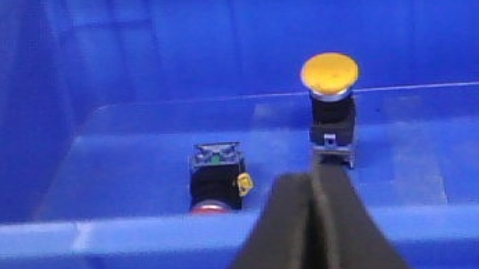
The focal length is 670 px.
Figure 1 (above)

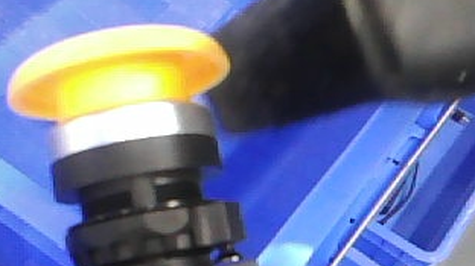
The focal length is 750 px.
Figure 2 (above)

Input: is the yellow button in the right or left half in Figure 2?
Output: left
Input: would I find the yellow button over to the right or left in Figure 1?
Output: right
